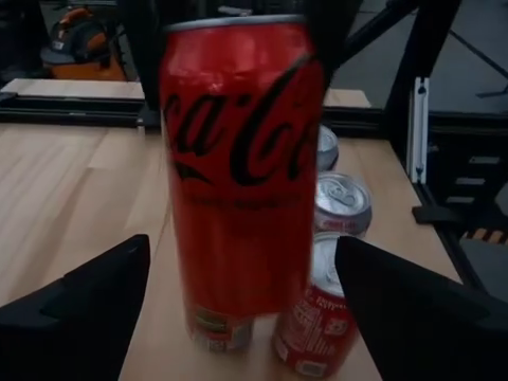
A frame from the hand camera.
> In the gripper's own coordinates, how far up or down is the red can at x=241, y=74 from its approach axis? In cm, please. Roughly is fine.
up 5 centimeters
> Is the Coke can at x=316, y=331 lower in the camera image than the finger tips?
yes
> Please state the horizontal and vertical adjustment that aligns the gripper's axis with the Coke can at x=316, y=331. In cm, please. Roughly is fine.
right 6 centimeters, down 12 centimeters
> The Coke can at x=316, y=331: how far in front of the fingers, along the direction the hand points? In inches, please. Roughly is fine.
4 inches
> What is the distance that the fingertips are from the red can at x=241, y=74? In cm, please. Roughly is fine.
6 centimeters
